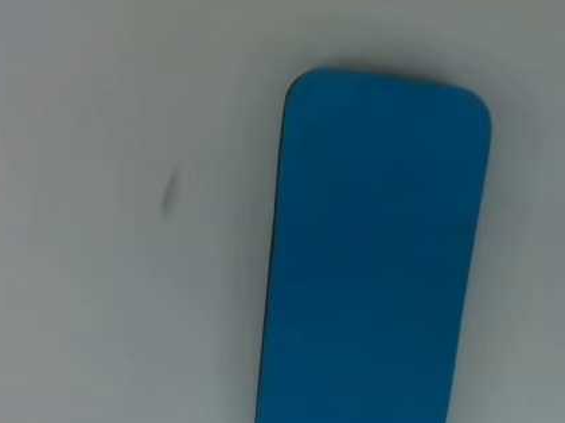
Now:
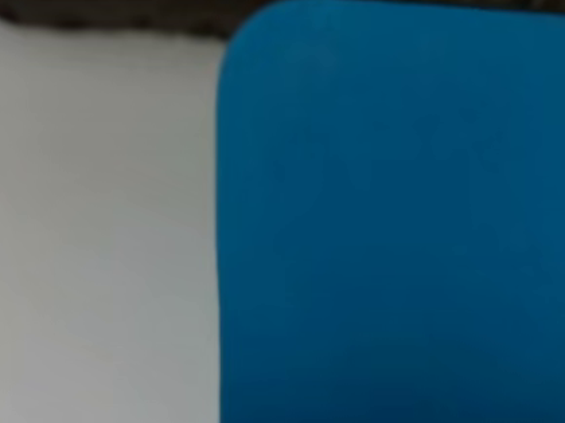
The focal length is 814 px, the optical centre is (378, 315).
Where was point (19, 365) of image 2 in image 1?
out of view
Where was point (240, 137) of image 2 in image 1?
moved
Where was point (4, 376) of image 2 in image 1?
out of view
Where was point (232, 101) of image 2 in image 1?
moved
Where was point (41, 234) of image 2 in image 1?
out of view
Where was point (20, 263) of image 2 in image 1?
out of view
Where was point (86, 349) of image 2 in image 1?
out of view
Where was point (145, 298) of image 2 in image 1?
out of view
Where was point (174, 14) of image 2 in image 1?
out of view
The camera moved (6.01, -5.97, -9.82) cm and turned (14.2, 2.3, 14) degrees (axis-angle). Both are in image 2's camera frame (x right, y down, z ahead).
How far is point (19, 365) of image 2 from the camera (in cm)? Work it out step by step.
In image 1: out of view, so can't triangulate
Estimated depth ~ 29.3 cm
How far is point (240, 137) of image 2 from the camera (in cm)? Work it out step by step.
In image 1: it moved, so can't triangulate
Estimated depth ~ 8.6 cm
